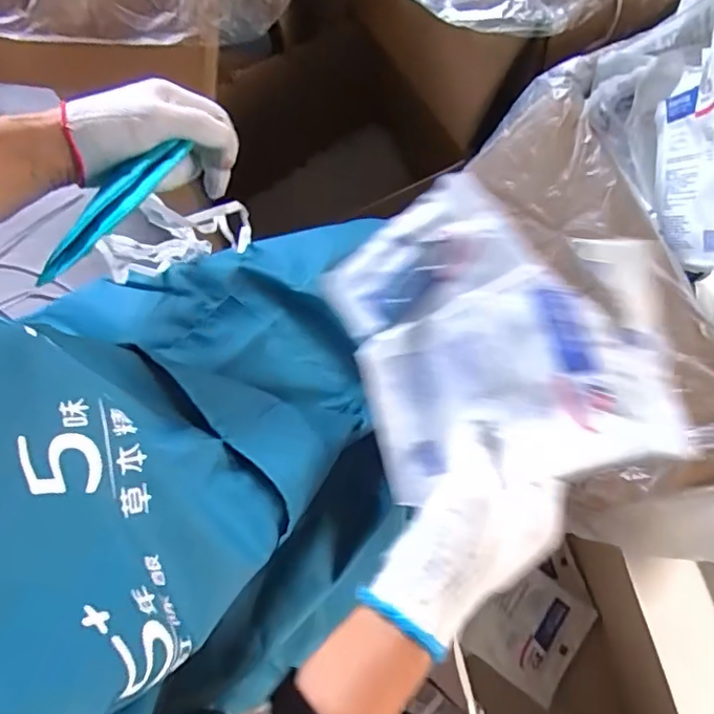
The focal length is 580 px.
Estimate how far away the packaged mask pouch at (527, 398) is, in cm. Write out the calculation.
Edge pixels: (370, 404), (665, 350)
Real size ≈ 19.2 cm
Size in pixels = √((665 − 370)² + (404 − 350)²) = 300 px
Depth = focal length × real size / size in pixels = 580 × 19.2 / 300 = 37.1 cm
